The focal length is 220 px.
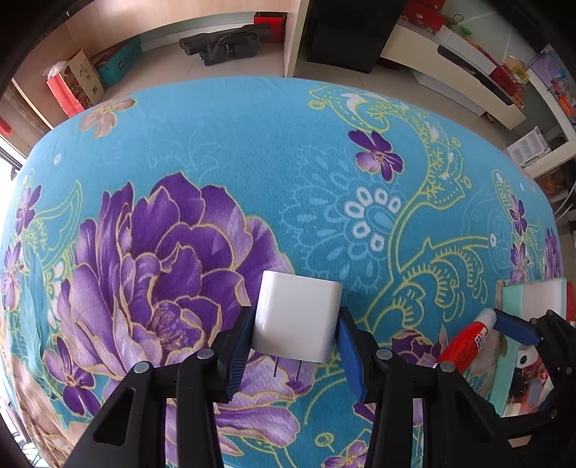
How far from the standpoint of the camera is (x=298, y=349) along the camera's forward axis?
10.0 cm

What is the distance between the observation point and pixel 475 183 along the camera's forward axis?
16.4cm

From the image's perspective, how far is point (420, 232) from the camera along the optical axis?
145 mm

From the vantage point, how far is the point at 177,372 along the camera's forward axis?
6.8 centimetres

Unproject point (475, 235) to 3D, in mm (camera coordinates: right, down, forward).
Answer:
(171, -17, 154)

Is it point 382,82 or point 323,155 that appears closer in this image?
point 323,155

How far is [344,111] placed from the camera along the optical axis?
149mm

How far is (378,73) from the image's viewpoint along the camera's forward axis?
0.799 metres

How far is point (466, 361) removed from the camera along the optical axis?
101mm

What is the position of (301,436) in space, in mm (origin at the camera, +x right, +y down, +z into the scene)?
(6, 122, 111)

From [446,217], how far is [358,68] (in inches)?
42.01

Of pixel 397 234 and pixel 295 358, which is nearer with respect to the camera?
pixel 295 358

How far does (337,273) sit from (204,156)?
119mm

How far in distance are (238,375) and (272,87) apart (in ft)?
0.676

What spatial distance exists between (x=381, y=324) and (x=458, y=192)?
5.65 inches

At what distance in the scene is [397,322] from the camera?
13.4 cm

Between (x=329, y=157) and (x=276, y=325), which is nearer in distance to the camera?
(x=276, y=325)

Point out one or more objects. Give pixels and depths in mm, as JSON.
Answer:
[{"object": "white charger", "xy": [298, 314], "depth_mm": 102}]
